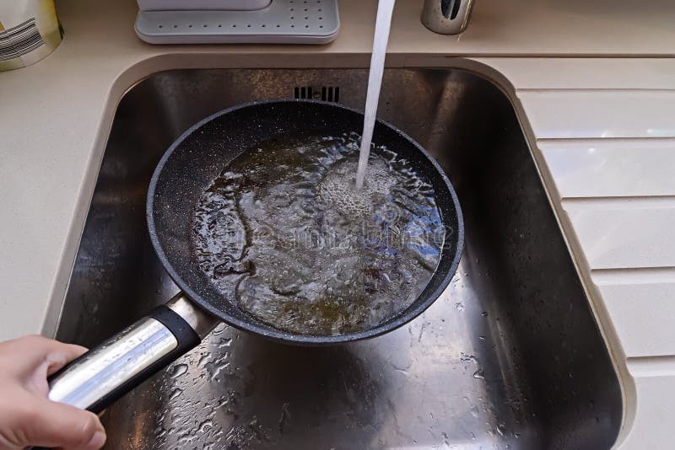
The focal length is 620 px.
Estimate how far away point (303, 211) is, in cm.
64.8
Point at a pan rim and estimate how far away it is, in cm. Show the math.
Pixel: (283, 334)
Edge pixels: (146, 207), (450, 278)
Apparent size = sqrt((450 - 146)^2 + (278 - 207)^2) = 312 px
Physical size: about 25.9 cm
Distance = focal length * physical size / apparent size = 620 * 25.9 / 312 = 51.5 cm
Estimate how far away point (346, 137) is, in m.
0.70
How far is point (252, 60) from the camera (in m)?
0.73
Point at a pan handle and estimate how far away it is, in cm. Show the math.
Pixel: (131, 356)
Edge pixels: (53, 400), (205, 313)
Apparent size = sqrt((205 - 53)^2 + (400 - 313)^2) = 175 px
Physical size: about 13.1 cm
Distance = focal length * physical size / apparent size = 620 * 13.1 / 175 = 46.4 cm
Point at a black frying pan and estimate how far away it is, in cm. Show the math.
Pixel: (184, 269)
Edge pixels: (49, 393), (393, 127)
Apparent size = sqrt((393 - 49)^2 + (393 - 127)^2) = 435 px
Physical size: about 40.8 cm
Distance = focal length * physical size / apparent size = 620 * 40.8 / 435 = 58.2 cm
